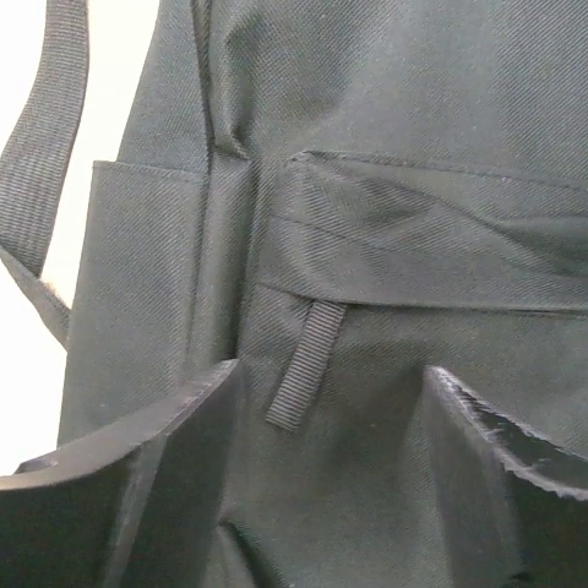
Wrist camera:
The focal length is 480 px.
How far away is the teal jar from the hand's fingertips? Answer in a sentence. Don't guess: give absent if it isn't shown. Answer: absent
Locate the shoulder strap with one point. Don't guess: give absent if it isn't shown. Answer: 44,135
